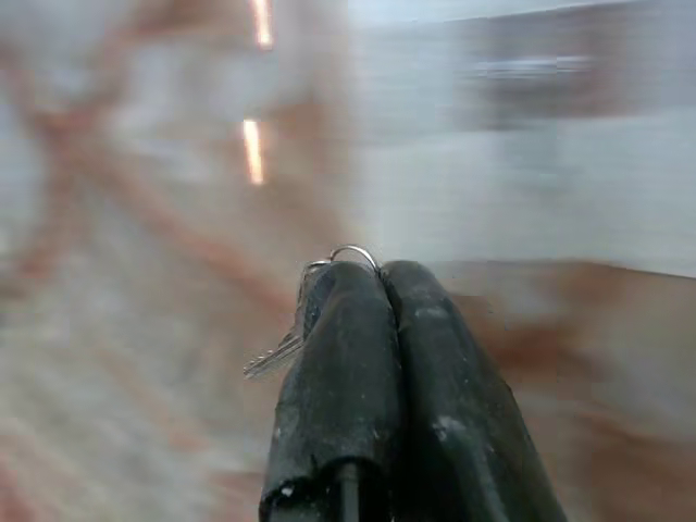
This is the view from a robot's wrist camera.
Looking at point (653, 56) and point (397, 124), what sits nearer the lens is point (653, 56).
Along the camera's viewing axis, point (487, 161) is 103 millimetres out.
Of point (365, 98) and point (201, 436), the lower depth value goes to point (365, 98).
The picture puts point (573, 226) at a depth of 101 millimetres.
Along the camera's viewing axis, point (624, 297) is 104 millimetres out.
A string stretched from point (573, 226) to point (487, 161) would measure 25 millimetres.
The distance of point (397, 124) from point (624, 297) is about 69 millimetres.
